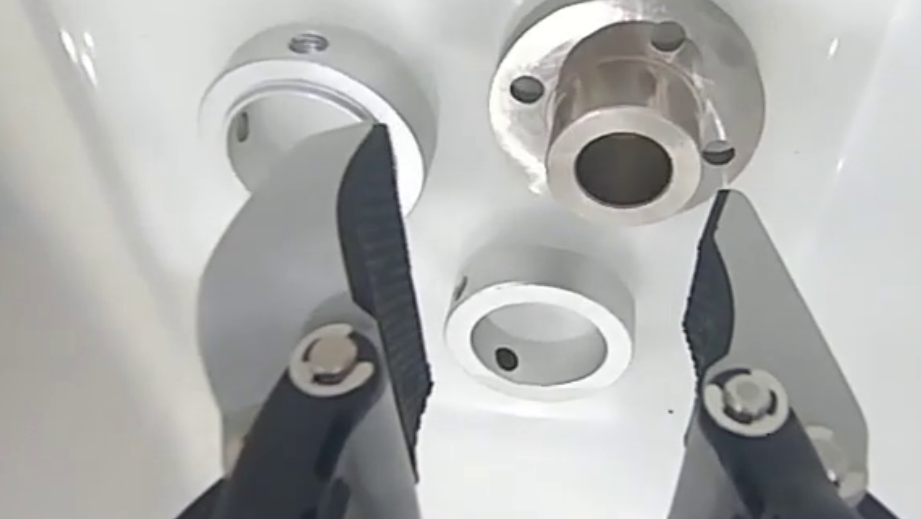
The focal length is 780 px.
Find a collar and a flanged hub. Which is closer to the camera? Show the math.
Collar: at (314, 109), depth ≈ 17.0 cm
Flanged hub: at (626, 109), depth ≈ 13.8 cm
Depths: 13.8 < 17.0
Answer: flanged hub
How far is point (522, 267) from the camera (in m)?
0.190
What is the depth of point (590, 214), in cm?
15.5
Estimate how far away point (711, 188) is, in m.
0.160
